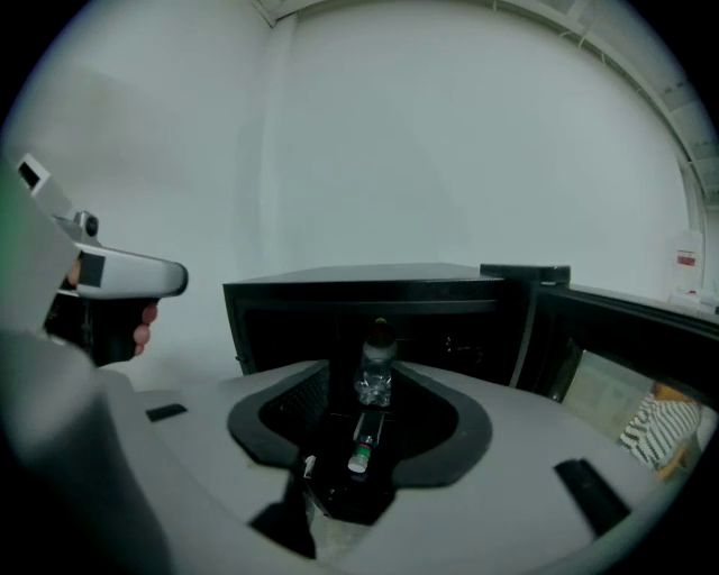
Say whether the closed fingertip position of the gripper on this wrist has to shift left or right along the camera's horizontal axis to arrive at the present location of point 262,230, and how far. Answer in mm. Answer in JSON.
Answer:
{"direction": "left", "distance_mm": 327}

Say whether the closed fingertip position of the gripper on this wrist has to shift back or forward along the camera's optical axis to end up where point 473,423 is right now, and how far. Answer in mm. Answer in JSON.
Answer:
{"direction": "back", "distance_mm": 66}

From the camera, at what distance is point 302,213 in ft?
1.737

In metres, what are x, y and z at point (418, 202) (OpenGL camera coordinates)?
(0.172, 0.235, -0.458)

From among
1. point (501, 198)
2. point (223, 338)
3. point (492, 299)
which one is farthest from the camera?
point (223, 338)

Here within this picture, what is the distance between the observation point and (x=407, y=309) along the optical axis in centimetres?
15.9

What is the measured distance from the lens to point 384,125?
431mm

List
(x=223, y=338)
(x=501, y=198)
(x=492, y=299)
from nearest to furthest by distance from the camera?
(x=492, y=299) < (x=501, y=198) < (x=223, y=338)

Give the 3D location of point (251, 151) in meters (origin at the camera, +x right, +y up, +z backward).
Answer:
(-0.414, 0.503, -0.488)

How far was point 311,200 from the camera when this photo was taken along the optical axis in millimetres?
517

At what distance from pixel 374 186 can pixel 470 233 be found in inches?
12.44

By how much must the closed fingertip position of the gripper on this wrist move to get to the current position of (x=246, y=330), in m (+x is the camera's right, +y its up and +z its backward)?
(-0.147, -0.013, -0.097)

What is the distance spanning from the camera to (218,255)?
0.481m

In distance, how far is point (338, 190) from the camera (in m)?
0.497

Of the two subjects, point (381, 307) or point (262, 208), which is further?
point (262, 208)

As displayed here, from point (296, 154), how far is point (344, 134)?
7.18 inches

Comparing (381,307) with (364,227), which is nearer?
(381,307)

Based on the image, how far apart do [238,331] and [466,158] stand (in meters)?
0.696

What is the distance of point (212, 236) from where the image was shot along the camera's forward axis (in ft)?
1.488

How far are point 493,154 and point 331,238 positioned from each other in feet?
1.947

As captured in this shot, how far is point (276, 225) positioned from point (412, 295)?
56.4 centimetres

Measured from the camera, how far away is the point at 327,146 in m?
0.477

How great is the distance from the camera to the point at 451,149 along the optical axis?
406 mm

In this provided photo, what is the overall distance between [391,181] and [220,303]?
26.97 inches

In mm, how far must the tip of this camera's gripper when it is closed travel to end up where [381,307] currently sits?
70

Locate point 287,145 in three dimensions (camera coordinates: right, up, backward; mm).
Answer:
(-266, 504, -497)
